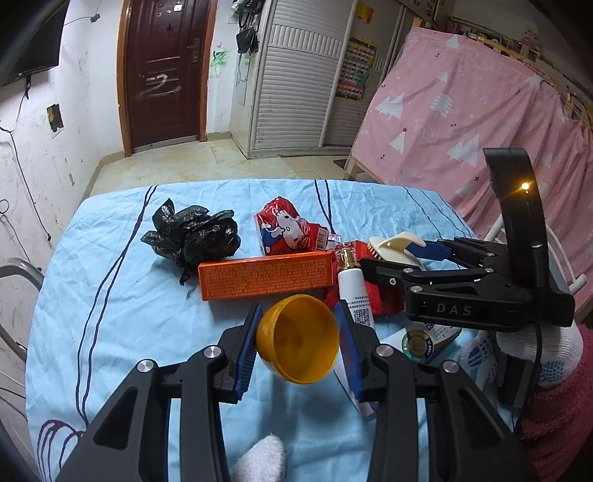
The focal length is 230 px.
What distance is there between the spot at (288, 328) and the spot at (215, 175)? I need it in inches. About 68.9 inches.
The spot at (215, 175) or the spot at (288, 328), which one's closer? The spot at (288, 328).
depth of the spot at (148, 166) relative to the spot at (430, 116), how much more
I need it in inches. I'd say 20.7 inches.
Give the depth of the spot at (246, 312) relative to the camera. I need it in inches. Roughly 6.0 inches from the viewpoint.
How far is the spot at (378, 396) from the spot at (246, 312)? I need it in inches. That's roughly 4.4 inches.
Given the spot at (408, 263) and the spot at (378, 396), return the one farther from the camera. The spot at (408, 263) is farther.
